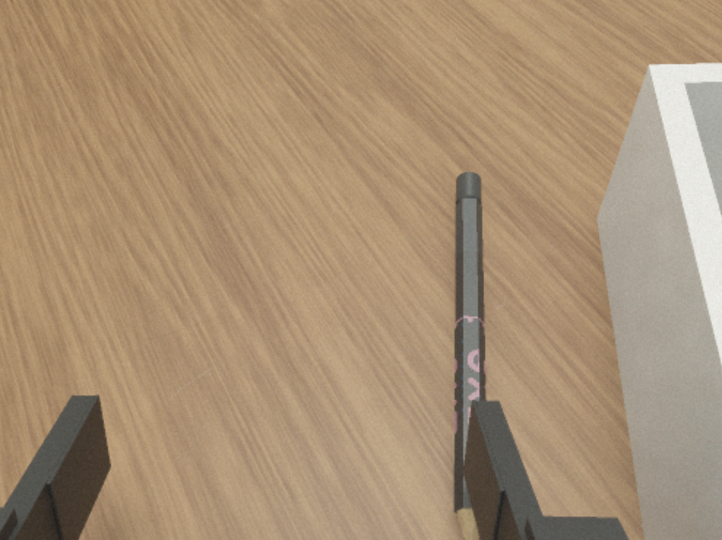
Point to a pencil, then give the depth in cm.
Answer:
(468, 336), 19.4 cm

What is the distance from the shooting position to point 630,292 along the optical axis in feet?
0.614

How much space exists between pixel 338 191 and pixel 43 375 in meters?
0.113

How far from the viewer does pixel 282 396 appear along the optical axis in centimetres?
19.4

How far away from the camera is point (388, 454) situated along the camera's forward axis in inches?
7.16

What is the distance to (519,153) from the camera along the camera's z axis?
9.74 inches

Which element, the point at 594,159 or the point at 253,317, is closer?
the point at 253,317

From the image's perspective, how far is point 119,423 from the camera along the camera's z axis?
0.627 feet

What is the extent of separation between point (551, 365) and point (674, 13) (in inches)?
6.84

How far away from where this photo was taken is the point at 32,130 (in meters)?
0.272

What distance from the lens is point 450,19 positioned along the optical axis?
11.72 inches

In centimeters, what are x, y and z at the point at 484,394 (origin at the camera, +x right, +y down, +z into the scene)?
(3.3, 3.4, 18.6)

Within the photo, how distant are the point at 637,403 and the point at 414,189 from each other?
0.336ft

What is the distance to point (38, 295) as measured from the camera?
0.725 feet

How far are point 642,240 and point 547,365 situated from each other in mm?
42

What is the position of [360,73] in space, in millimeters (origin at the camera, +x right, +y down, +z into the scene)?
(-1, -78, 280)
